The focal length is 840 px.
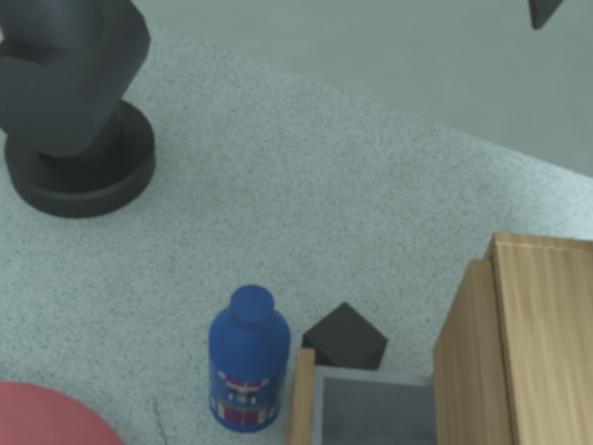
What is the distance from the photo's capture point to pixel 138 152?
77.3cm

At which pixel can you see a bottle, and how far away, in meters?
(247,360), 0.566 meters

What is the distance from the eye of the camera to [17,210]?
30.05 inches

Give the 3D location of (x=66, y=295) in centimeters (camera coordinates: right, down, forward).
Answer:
(-19.8, 6.3, 71.1)

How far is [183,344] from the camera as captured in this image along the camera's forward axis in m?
0.691

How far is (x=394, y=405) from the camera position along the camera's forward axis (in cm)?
60.4

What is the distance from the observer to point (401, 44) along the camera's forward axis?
207.0 centimetres

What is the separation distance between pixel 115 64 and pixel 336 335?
28.3cm

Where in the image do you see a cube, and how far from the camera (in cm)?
(345, 341), 65.1 cm

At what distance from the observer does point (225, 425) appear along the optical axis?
0.644 m

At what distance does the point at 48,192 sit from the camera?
2.414ft

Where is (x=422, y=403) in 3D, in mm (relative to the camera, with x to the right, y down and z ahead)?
(89, 129, 598)

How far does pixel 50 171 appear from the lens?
75.0 cm

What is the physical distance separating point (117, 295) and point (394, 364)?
0.242 meters
